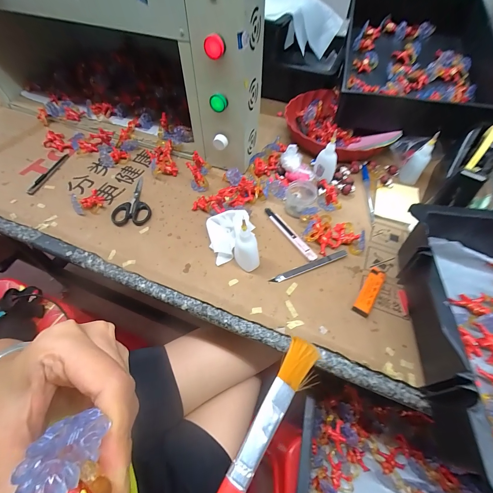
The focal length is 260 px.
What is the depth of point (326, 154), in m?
0.479
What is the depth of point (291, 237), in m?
0.441
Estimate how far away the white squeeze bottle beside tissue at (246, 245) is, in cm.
38.3
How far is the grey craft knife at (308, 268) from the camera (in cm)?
40.7
